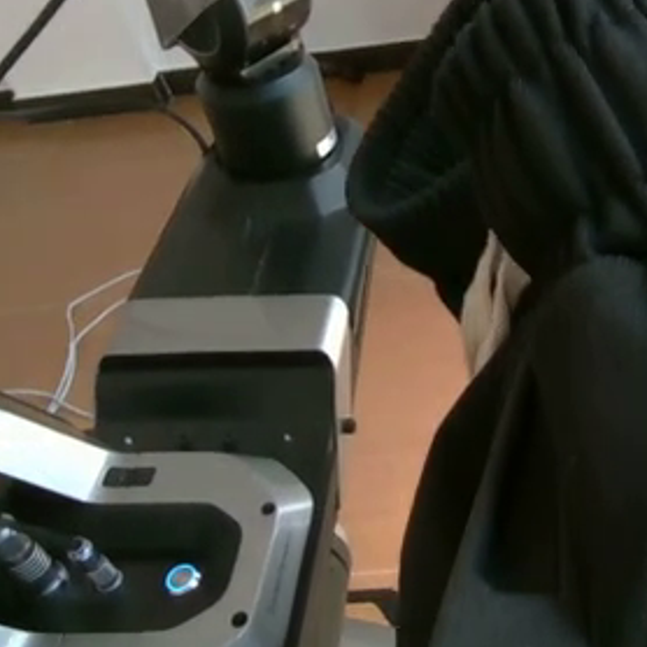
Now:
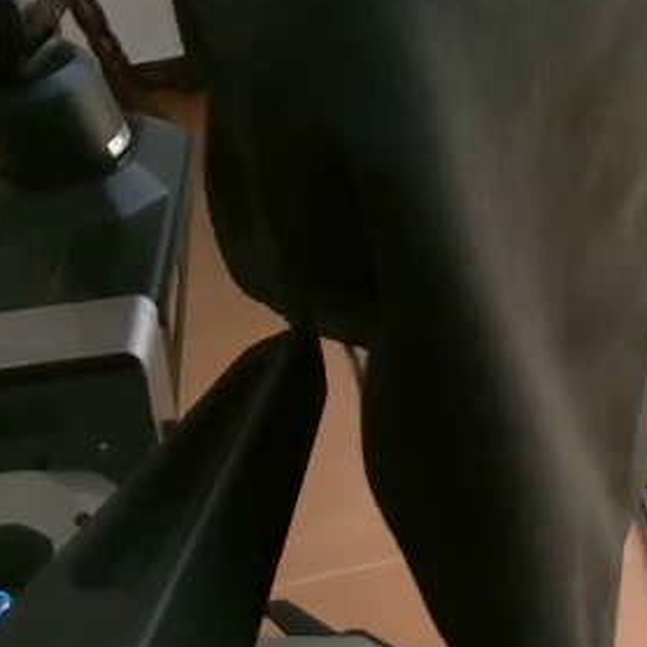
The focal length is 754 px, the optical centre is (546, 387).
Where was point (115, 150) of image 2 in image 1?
[322, 151]
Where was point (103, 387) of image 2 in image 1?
[294, 380]
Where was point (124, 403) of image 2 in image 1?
[310, 398]
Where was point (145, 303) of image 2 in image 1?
[338, 304]
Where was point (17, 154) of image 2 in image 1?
[238, 148]
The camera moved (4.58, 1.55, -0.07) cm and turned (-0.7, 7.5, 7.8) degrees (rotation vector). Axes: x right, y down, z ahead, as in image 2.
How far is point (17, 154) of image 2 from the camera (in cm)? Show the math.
In image 1: (238, 148)
Lens distortion: too large to triangulate
Depth ~ 48.9 cm
